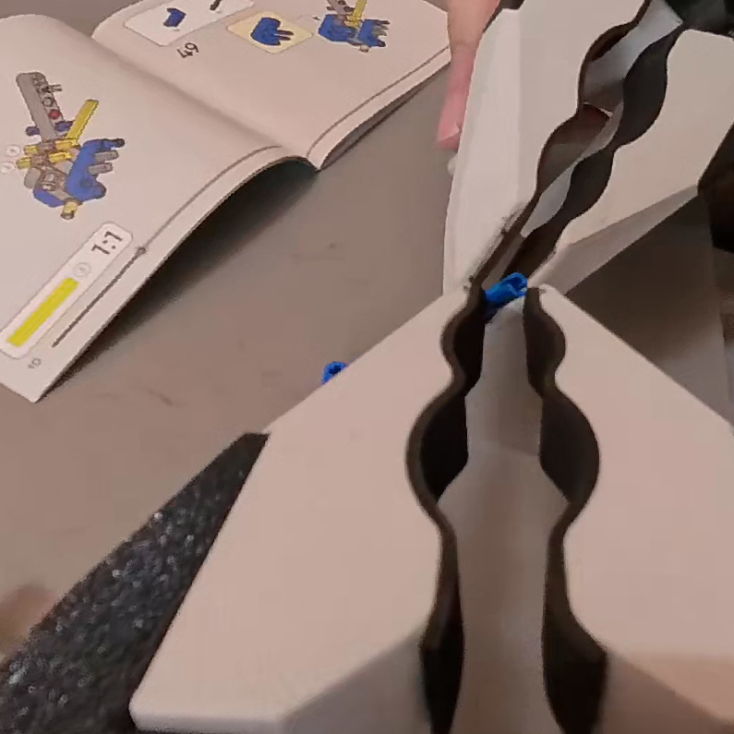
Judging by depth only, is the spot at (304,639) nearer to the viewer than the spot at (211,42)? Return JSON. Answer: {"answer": true}
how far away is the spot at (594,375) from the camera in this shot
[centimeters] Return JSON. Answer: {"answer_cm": 10.4}
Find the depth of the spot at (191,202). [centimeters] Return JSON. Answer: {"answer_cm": 24.0}
